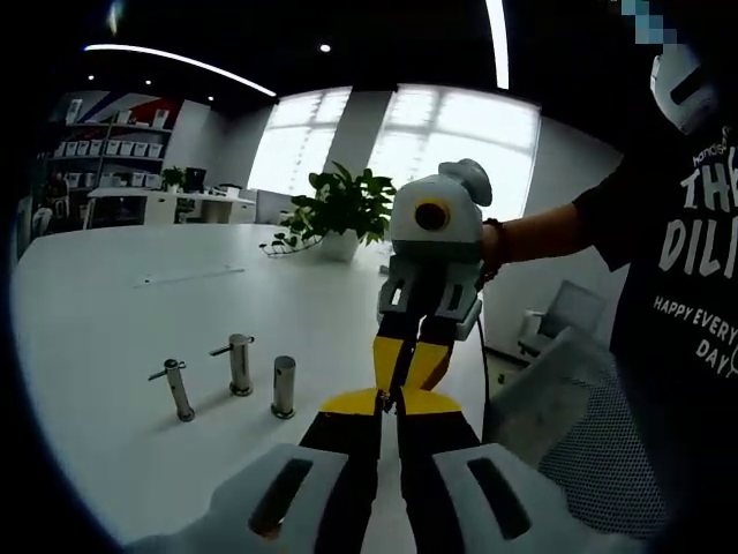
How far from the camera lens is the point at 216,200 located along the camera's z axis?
8.670ft

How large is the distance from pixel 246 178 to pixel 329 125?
1.974 metres

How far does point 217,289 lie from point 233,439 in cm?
32.8

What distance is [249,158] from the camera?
3.680 m

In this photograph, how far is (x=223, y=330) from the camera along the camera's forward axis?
0.939ft

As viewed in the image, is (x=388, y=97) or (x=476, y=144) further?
(x=388, y=97)

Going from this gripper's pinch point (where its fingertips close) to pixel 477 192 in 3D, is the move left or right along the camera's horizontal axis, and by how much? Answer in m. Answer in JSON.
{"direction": "right", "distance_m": 0.070}

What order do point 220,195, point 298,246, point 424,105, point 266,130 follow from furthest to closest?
point 266,130
point 220,195
point 424,105
point 298,246

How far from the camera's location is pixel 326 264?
0.786 m

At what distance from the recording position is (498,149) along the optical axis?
209.2 centimetres

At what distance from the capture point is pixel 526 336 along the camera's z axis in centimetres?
161.9

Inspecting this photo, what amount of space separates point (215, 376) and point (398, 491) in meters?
0.217

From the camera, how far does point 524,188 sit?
6.746 feet

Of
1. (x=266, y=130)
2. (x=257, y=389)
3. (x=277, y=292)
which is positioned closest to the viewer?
(x=257, y=389)

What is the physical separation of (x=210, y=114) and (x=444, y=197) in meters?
6.150

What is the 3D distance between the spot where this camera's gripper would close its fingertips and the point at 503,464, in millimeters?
75

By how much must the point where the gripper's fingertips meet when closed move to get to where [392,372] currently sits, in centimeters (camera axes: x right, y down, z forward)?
(0.2, -0.3, 2.7)

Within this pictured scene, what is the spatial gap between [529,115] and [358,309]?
9.359 feet

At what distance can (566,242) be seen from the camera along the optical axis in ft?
0.899

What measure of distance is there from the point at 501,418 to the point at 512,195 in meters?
2.414

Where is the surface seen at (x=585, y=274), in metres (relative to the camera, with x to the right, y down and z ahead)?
(2.007, -0.070, 1.829)

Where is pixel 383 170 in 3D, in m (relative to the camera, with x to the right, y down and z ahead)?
(-0.007, -1.274, 2.611)

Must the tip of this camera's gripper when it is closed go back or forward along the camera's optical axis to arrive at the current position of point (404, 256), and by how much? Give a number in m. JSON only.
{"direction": "forward", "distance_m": 0.093}

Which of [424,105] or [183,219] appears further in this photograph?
[183,219]

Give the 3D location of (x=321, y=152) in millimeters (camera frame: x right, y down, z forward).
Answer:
(-890, -1813, 3042)

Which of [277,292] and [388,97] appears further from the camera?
[388,97]

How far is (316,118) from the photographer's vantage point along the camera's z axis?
303.8cm
